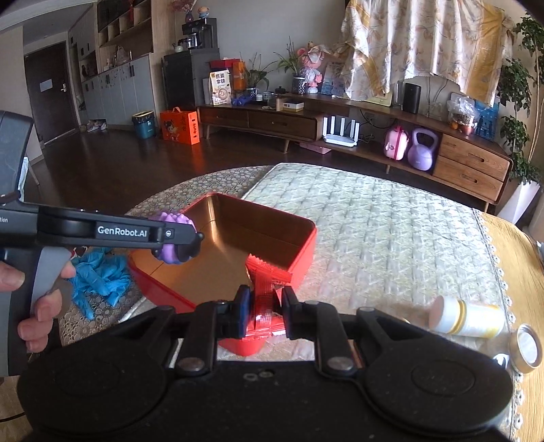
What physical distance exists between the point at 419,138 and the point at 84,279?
174.9 centimetres

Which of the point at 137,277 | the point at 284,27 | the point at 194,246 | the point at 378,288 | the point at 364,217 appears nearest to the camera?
the point at 194,246

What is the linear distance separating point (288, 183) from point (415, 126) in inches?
52.45

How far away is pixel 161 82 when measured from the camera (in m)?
2.266

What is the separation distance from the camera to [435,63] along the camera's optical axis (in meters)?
1.057

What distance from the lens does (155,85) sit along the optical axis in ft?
7.366

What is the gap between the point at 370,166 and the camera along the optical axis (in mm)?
1700

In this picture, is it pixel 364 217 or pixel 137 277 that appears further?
pixel 364 217

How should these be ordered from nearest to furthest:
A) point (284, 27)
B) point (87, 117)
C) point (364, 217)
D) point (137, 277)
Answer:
point (137, 277), point (364, 217), point (284, 27), point (87, 117)

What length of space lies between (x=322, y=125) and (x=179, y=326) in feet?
5.986

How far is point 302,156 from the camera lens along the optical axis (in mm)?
1869

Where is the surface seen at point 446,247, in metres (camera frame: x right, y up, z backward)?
(0.322, -0.027, -0.372)

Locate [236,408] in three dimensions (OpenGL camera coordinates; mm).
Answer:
(-6, -36, -42)

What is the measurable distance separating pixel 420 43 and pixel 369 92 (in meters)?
0.552

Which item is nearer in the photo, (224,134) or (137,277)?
(137,277)

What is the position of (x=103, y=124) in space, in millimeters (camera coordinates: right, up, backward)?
(-2650, 1752, -3218)

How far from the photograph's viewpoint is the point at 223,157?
6.244ft

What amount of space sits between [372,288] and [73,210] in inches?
13.23

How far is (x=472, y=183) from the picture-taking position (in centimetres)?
117.4

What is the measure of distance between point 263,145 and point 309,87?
0.632 m

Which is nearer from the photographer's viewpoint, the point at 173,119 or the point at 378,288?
the point at 378,288

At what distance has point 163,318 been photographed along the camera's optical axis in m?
0.080

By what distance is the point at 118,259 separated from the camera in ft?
1.045
